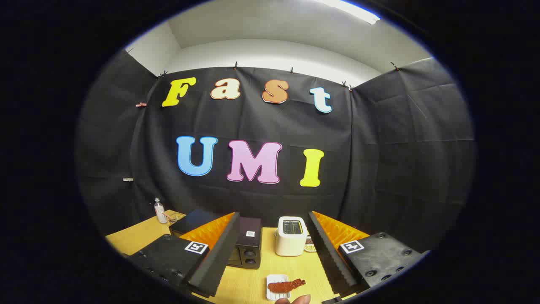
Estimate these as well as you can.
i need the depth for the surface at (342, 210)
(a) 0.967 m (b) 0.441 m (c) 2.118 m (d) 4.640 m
a
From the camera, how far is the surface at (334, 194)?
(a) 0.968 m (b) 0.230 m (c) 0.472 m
a
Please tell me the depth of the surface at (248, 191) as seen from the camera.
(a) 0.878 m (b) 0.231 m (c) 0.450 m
a
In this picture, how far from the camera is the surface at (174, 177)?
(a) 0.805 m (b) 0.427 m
a
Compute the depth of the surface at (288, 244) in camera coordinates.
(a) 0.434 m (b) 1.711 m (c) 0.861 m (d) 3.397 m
a
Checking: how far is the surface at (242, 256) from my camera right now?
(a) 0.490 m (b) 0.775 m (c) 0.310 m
c
